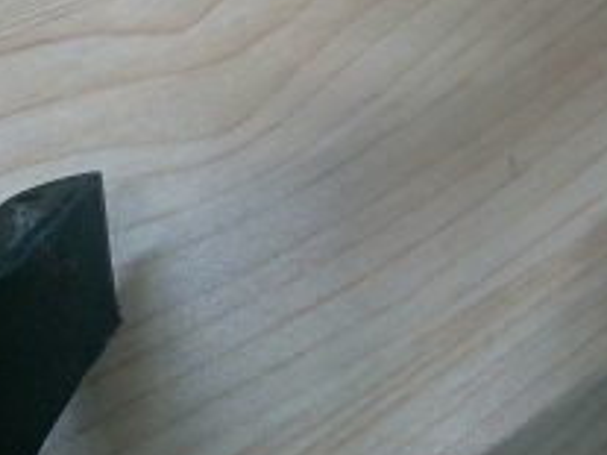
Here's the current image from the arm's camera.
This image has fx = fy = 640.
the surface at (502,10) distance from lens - 0.122 m
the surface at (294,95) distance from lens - 0.115 m
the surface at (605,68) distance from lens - 0.116 m
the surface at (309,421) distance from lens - 0.094 m
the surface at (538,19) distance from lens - 0.121 m
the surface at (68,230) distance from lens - 0.078 m
